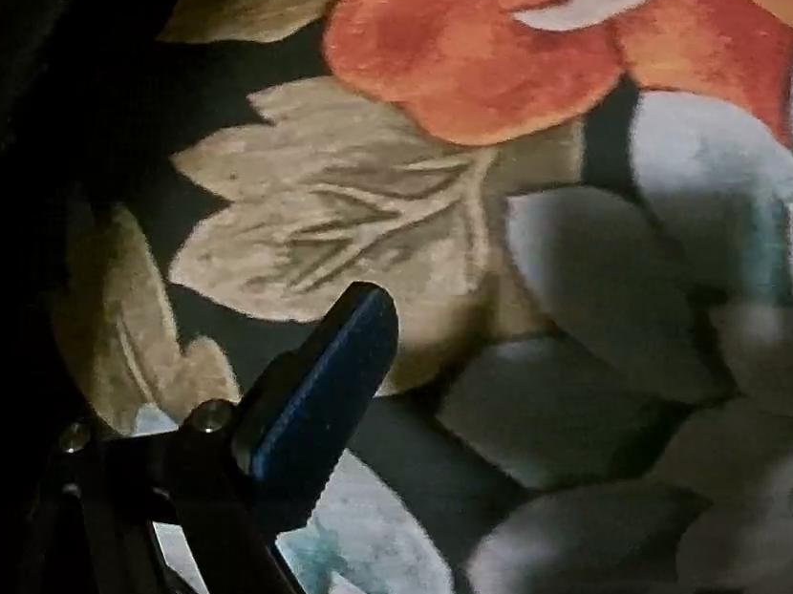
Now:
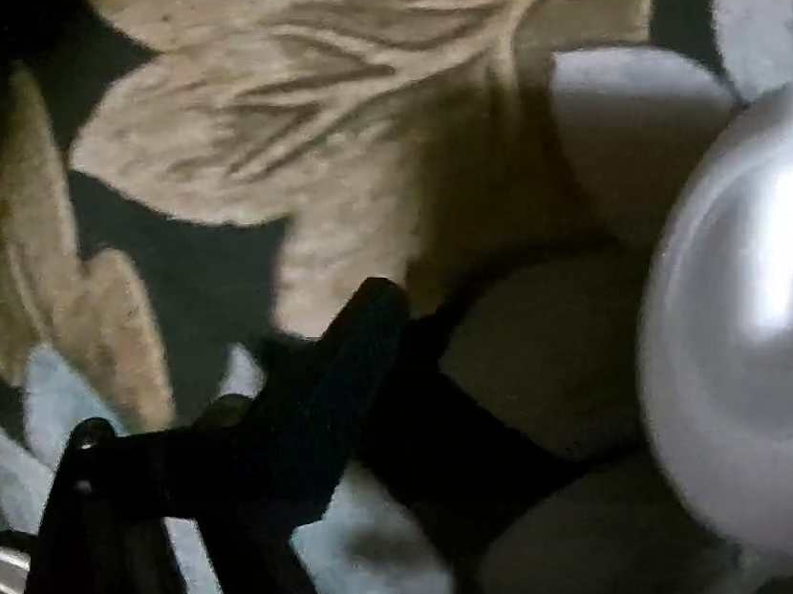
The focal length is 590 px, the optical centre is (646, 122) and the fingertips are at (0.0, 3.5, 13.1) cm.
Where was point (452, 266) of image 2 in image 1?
[444, 350]
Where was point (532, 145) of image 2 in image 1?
[497, 264]
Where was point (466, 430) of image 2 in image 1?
[457, 463]
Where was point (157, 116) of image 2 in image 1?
[233, 246]
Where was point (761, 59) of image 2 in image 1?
[672, 187]
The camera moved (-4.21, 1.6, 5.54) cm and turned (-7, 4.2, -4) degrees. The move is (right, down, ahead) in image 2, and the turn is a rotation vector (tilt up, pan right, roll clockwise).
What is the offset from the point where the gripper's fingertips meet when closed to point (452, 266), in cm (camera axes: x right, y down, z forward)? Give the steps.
Match in image 1: (444, 350)
Lens distortion: too large to triangulate
Depth ≈ 13.5 cm
Right of the camera ≈ -4.7 cm
Down from the camera ≈ 3.5 cm
Offset = (right, down, depth) - fingertips = (-4.7, 3.5, 13.5) - (0.0, 3.5, 13.1) = (-4.7, 0.0, 0.4) cm
Is that point where the fingertips would close? maybe
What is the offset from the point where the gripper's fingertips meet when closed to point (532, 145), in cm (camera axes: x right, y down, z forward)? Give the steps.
Match in image 1: (497, 264)
Lens distortion: too large to triangulate
Depth ≈ 14.7 cm
Right of the camera = (x - centre x) * depth / focal length = (532 - 646) * 14.7 / 590 = -2.8 cm
Down from the camera = (y - centre y) * depth / focal length = (145 - 122) * 14.7 / 590 = 0.6 cm
Offset = (right, down, depth) - fingertips = (-2.8, 0.6, 14.7) - (0.0, 3.5, 13.1) = (-2.8, -2.9, 1.6) cm
Is that point where the fingertips would close? no
